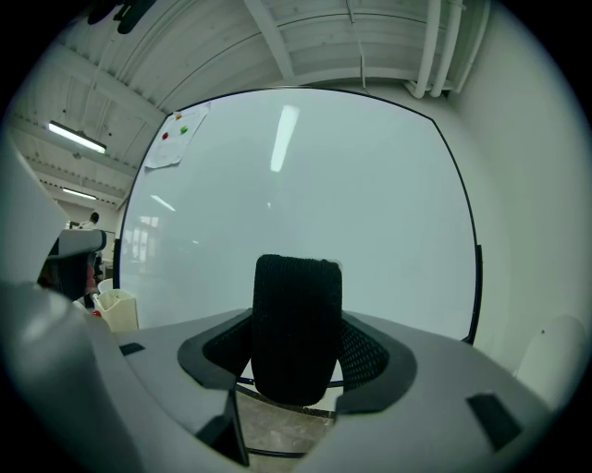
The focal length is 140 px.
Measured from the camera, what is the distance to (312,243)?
0.880 feet

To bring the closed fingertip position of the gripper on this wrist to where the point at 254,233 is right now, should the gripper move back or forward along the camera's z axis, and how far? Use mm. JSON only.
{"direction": "forward", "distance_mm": 166}

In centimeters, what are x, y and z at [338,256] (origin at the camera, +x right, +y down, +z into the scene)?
(8.4, 3.2, 26.4)

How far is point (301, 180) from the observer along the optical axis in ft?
0.949

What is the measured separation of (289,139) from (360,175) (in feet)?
0.646

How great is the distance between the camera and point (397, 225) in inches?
10.76

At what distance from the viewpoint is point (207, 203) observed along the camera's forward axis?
11.19 inches

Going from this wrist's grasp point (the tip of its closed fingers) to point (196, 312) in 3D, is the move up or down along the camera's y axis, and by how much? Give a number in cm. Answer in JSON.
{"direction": "down", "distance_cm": 10.7}

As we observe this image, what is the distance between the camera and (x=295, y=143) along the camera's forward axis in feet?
1.006

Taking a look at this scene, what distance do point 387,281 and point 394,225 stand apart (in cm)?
12.3

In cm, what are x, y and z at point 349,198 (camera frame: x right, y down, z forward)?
(11.7, -9.0, 28.3)

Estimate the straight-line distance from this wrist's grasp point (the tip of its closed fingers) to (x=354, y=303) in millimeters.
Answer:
203

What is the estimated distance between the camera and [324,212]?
0.278m

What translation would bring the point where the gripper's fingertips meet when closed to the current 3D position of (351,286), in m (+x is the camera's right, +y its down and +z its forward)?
(0.117, 0.039, 0.149)

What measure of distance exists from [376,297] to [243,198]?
35.0 cm

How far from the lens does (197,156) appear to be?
1.013 ft

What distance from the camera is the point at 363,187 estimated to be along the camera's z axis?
0.941 ft

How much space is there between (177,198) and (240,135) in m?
0.239

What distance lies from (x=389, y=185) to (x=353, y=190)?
10.4 centimetres

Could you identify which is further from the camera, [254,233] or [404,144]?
[404,144]

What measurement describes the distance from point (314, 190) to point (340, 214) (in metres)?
0.075

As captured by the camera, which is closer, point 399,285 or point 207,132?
point 399,285

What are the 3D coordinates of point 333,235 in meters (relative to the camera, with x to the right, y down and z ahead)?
(0.076, -0.009, 0.271)

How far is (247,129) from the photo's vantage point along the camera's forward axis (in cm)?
31.9
